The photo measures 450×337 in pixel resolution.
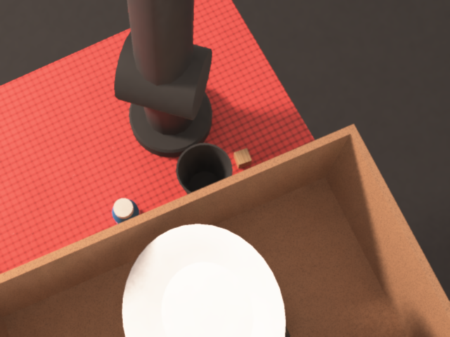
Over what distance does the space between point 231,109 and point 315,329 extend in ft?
1.32

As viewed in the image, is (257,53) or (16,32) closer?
(257,53)

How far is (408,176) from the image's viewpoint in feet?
6.77

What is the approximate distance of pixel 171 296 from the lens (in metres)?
0.90

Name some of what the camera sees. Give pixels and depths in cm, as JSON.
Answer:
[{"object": "cube", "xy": [242, 158], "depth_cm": 111.7}, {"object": "bottle", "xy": [124, 210], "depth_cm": 101.9}]

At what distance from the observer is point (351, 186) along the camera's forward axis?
1015 mm

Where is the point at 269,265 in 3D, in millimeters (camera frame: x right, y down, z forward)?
(74, 159, 1085)

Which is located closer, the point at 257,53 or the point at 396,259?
the point at 396,259

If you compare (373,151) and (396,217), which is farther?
(373,151)

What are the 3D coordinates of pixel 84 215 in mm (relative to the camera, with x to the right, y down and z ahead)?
(-236, 80, 1106)

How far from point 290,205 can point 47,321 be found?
1.444 ft

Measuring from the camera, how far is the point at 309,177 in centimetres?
107.5

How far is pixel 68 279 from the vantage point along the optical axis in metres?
1.00

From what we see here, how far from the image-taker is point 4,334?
1.02 meters

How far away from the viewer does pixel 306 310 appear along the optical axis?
41.90 inches

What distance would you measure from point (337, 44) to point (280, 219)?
48.33 inches

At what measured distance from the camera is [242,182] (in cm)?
91.4

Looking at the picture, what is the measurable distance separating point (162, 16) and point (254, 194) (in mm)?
339
